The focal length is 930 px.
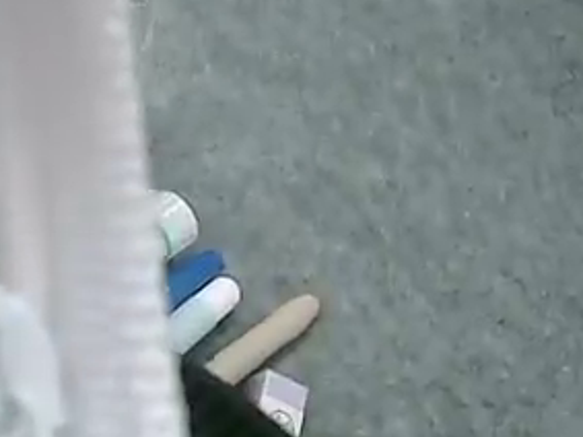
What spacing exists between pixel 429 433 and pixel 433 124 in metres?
0.126

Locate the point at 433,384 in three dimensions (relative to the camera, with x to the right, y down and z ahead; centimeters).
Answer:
(4.8, 5.8, 33.6)

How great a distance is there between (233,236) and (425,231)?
81 mm

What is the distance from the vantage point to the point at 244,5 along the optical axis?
1.194 ft

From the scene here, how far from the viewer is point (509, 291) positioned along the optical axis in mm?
371

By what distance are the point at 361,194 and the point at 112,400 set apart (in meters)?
0.266

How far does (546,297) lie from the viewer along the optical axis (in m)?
0.379

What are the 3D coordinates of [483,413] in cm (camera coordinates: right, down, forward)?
(6.6, 6.8, 34.2)

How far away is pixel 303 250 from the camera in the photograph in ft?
1.089

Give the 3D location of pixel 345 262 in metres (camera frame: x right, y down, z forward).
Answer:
(0.019, 0.016, 0.339)

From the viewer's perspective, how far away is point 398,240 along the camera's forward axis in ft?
1.163

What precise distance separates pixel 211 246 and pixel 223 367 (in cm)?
4.5

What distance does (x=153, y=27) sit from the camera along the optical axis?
33.8 cm

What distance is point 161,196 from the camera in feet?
0.960

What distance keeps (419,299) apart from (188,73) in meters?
0.116

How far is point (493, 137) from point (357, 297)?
0.349 ft

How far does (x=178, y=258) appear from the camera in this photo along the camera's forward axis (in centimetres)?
30.2

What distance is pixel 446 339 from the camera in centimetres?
34.7
